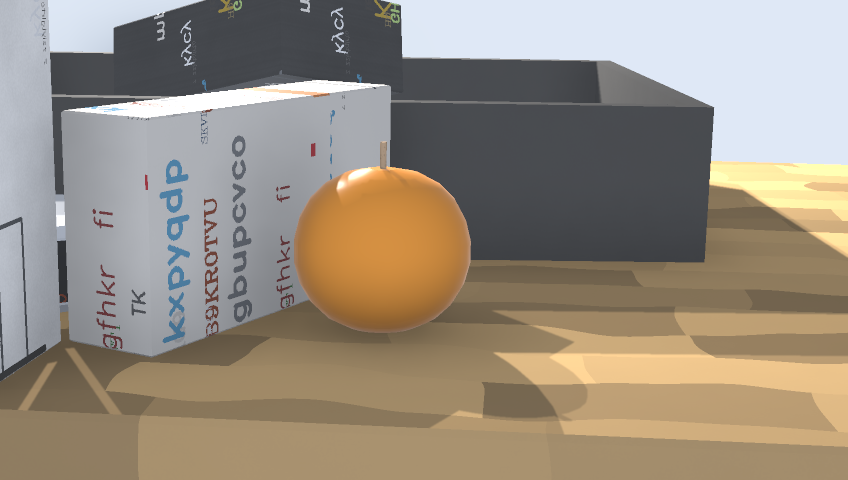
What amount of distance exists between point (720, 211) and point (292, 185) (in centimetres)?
33.2

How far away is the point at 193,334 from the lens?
19.45 inches

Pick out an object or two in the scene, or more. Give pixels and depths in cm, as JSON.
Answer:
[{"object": "box", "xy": [201, 205], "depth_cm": 48.9}]

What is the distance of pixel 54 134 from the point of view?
0.625 metres

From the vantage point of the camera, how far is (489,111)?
0.628 metres

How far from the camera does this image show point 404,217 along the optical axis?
48.4cm

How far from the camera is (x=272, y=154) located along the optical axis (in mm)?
524

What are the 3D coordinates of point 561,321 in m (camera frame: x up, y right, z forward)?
(-0.033, 0.055, 0.535)

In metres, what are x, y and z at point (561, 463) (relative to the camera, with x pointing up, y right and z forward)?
(-0.068, 0.042, 0.407)

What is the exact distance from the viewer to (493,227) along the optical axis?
639mm

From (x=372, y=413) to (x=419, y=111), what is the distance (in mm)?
236

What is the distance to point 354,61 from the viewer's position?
75.1cm

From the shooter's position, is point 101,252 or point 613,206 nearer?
point 101,252

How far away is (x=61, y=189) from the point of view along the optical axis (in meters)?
0.630

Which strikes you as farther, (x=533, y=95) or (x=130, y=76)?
(x=533, y=95)

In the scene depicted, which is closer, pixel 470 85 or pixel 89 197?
pixel 89 197

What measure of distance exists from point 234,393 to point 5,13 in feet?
0.474

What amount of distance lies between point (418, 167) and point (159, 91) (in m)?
0.221
